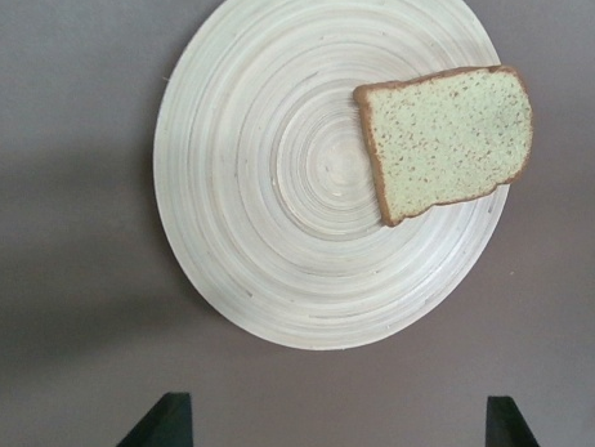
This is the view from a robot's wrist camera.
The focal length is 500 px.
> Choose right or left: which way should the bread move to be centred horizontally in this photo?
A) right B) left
B
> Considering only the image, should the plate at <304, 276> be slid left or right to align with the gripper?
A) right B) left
A
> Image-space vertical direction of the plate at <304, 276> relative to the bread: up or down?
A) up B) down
B
